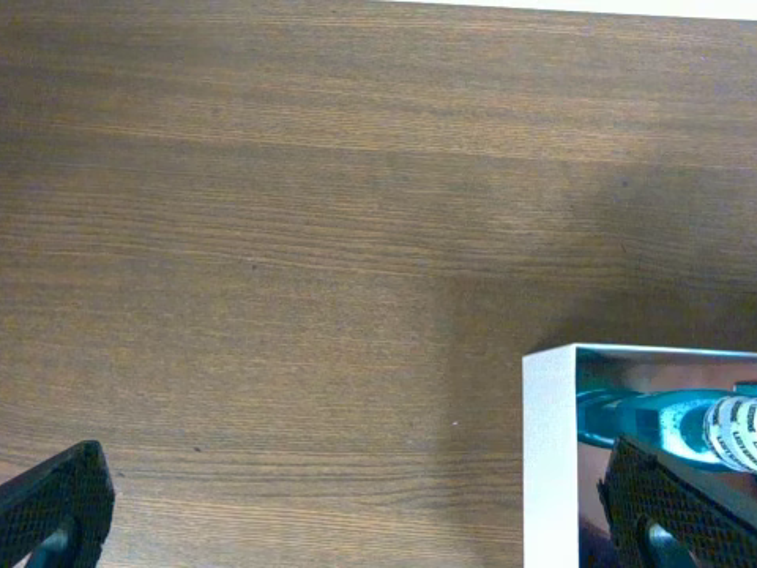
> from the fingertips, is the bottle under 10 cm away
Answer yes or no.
No
